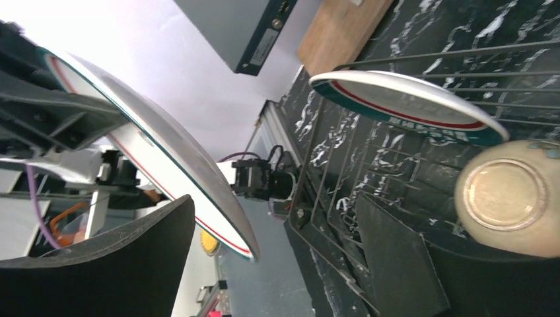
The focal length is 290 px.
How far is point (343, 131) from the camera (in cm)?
54.5
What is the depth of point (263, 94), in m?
0.838
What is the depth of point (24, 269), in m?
0.049
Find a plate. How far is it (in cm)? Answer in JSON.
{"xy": [397, 99], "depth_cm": 34.0}
